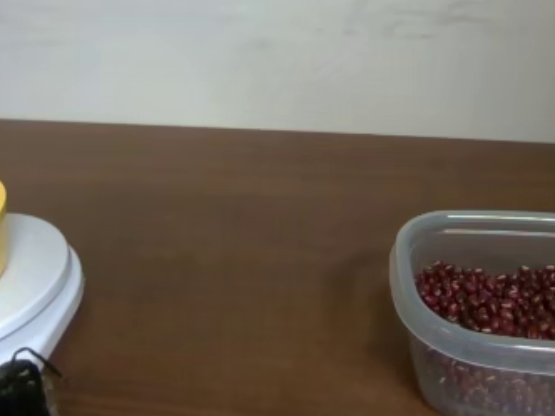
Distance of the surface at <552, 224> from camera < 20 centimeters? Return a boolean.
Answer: false
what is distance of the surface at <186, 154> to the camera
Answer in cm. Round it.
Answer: 58 centimeters
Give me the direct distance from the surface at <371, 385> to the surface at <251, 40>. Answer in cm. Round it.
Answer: 40 centimeters
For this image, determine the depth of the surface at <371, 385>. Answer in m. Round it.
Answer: 0.31 meters
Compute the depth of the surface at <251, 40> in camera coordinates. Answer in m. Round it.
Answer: 0.58 meters
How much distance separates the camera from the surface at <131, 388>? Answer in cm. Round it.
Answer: 31 centimeters
